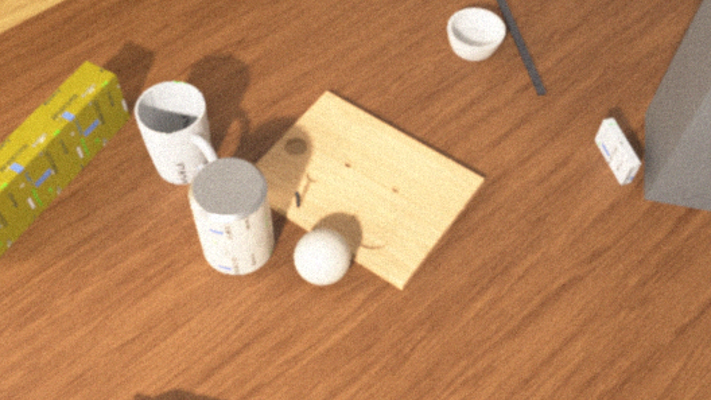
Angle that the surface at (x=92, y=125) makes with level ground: 90°
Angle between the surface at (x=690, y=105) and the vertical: 0°
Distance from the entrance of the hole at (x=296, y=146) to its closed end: 9 mm
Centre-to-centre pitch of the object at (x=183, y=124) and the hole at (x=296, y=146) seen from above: 127 mm
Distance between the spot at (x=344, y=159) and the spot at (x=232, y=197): 186 mm
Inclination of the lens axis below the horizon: 56°
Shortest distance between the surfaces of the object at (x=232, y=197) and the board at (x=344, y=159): 21 mm
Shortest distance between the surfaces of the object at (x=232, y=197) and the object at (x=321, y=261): 28 mm
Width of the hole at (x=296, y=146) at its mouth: 26 mm
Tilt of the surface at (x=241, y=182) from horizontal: 0°
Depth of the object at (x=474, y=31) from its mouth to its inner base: 22 mm
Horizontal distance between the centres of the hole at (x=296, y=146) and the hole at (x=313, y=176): 46 mm
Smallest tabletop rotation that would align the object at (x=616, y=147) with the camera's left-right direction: 73°
